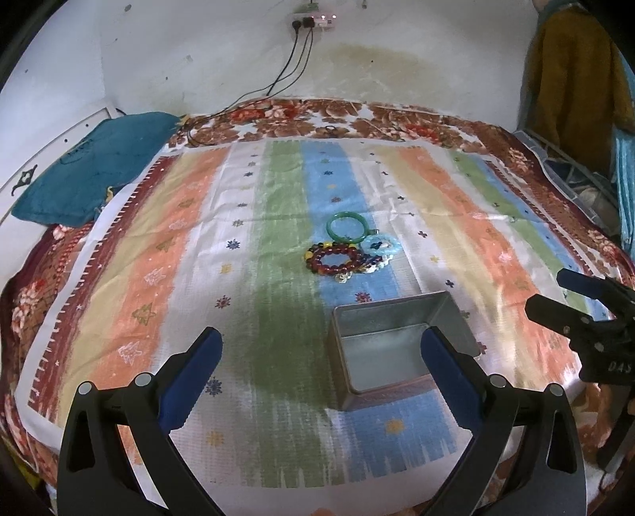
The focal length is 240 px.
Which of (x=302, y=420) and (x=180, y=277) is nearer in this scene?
(x=302, y=420)

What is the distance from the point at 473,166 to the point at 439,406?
2.610 feet

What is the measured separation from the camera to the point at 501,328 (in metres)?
0.284

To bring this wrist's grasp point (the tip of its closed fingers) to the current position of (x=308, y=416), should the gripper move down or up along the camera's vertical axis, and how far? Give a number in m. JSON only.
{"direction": "down", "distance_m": 0.121}

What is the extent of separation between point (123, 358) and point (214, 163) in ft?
1.768

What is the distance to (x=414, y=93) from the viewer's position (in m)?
0.845

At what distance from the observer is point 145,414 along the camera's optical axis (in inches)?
1.88

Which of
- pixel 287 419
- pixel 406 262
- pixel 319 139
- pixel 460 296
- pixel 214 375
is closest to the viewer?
pixel 287 419

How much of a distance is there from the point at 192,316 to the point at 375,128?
845 mm

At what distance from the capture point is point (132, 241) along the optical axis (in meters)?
0.376

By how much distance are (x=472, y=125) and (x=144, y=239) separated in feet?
4.364

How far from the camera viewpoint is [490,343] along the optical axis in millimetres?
264

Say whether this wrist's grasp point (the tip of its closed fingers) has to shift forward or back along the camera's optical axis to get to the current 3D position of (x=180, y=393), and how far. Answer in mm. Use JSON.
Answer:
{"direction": "back", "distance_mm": 65}

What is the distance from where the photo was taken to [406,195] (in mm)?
504

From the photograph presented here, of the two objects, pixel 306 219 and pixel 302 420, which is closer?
pixel 302 420

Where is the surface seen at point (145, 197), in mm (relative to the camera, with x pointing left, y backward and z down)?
(446, -483, -162)

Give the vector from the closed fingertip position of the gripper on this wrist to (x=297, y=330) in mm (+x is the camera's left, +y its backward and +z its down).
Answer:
(29, -152, 47)

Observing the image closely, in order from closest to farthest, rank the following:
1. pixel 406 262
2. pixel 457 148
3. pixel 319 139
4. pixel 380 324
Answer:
1. pixel 380 324
2. pixel 406 262
3. pixel 319 139
4. pixel 457 148

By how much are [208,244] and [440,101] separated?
45.20 inches

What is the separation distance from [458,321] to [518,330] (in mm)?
170

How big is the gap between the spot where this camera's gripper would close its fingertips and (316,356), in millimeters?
151

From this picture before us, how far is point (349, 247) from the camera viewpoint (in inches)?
15.40

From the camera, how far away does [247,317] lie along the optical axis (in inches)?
11.35

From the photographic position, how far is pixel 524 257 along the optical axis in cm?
40.1

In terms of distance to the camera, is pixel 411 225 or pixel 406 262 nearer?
pixel 406 262

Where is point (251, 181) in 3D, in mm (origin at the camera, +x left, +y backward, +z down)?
(162, -518, -184)

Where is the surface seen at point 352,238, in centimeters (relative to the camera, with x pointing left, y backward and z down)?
(-5.2, -41.1, -4.0)
